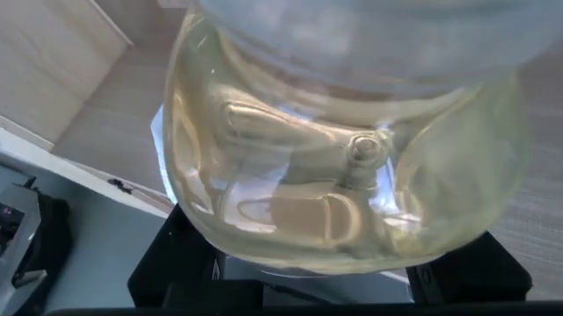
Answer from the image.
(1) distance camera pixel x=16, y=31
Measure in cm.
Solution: Roughly 54.4 centimeters.
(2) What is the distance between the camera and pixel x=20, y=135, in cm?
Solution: Roughly 58.3 centimeters.
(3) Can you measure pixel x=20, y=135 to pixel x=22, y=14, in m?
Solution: Roughly 0.235 meters.
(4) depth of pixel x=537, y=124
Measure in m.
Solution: Roughly 0.354 meters.
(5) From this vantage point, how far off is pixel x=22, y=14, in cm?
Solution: Roughly 54.6 centimeters.
